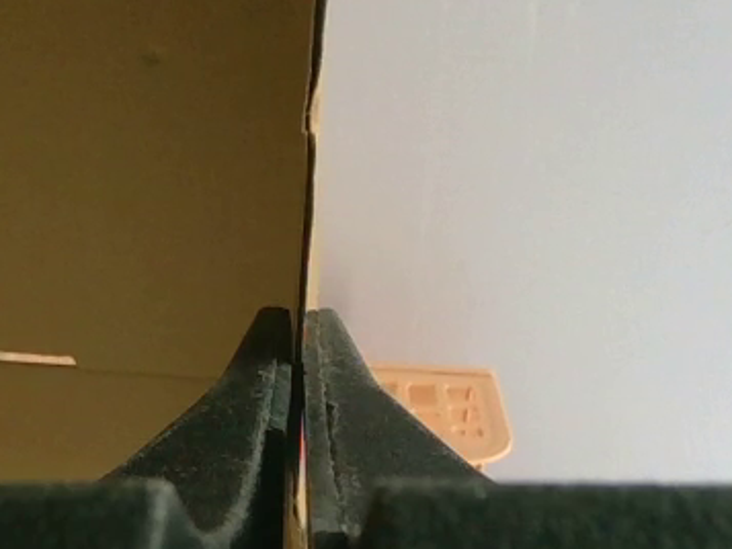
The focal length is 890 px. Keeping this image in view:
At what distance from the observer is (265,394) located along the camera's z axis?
102 millimetres

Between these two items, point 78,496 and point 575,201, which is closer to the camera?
point 78,496

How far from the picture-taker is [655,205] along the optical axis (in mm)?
530

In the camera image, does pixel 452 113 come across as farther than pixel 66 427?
Yes

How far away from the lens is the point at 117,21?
162mm

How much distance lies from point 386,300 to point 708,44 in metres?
0.232

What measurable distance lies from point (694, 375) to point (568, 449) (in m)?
0.094

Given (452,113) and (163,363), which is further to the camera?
(452,113)

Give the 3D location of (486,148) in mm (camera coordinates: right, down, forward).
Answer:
(68, -72, 510)

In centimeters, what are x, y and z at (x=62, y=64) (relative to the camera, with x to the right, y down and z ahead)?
(-5.9, -4.1, 16.8)

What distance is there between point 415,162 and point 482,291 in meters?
0.095

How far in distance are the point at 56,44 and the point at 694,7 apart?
0.399 metres

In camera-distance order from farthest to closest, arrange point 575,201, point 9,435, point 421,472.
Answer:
1. point 575,201
2. point 9,435
3. point 421,472

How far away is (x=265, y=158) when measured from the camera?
0.175 meters

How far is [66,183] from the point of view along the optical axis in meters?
0.183

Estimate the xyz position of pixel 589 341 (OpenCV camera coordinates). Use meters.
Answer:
(0.139, 0.041, 0.573)

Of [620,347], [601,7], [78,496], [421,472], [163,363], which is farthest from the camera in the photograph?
[620,347]

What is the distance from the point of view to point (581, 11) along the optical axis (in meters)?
0.475

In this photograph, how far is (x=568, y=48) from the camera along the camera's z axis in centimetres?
48.4

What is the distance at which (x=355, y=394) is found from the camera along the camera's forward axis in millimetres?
102

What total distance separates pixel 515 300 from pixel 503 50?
0.157 meters

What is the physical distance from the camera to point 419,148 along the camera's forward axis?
509mm

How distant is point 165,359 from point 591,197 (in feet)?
1.208
